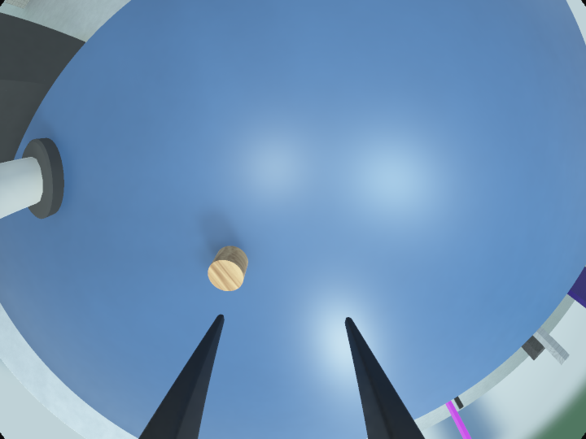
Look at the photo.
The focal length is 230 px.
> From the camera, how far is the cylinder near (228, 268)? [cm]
15.2 centimeters
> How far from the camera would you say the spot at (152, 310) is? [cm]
19.3 centimeters
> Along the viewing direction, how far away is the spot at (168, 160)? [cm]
15.0 centimeters
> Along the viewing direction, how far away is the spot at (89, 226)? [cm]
16.2 centimeters
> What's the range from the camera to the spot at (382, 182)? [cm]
16.2 centimeters
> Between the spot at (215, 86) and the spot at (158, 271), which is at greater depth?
the spot at (158, 271)
